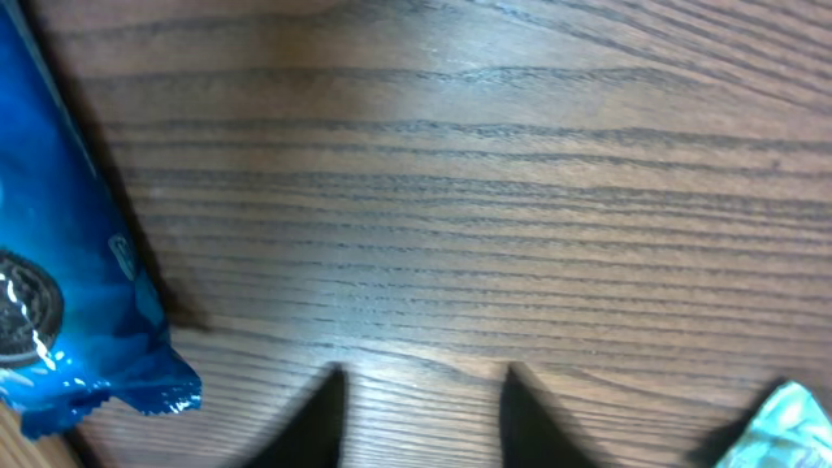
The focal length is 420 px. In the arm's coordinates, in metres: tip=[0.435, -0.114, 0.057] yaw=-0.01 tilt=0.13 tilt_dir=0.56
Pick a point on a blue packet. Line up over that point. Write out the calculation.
Blue packet: at (87, 352)
Spot straight below the gripper: (396, 261)
Error right in the image ≈ -0.090 m
Error up in the image ≈ -0.010 m
Image right, in the arm's axes = (cos(yaw), sin(yaw)) = (cos(-0.01), sin(-0.01)) = (1.000, -0.010)
Image up, in the arm's axes = (-sin(yaw), cos(yaw)) = (0.010, 1.000)
Move = error right × image right + error up × image up = -0.090 × (1.000, -0.010) + (-0.010) × (0.010, 1.000) = (-0.090, -0.009) m
Goal = tip + move = (0.435, -0.114) + (-0.090, -0.009) = (0.345, -0.123) m
Distance to move = √((-0.090)² + (-0.009)²) = 0.090 m
Lined up before the move (within 0.02 m)? 0.090 ≥ 0.02, so no
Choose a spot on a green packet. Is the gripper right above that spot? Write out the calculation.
Green packet: at (784, 441)
Spot straight below the gripper: (396, 261)
Error right in the image ≈ 0.197 m
Error up in the image ≈ -0.110 m
Image right, in the arm's axes = (cos(yaw), sin(yaw)) = (cos(-0.01), sin(-0.01)) = (1.000, -0.010)
Image up, in the arm's axes = (-sin(yaw), cos(yaw)) = (0.010, 1.000)
Move = error right × image right + error up × image up = 0.197 × (1.000, -0.010) + (-0.110) × (0.010, 1.000) = (0.196, -0.112) m
Goal = tip + move = (0.435, -0.114) + (0.196, -0.112) = (0.631, -0.226) m
Distance to move = √(0.196² + (-0.112)²) = 0.226 m
Lined up (within 0.02 m)? 0.226 ≥ 0.02, so no
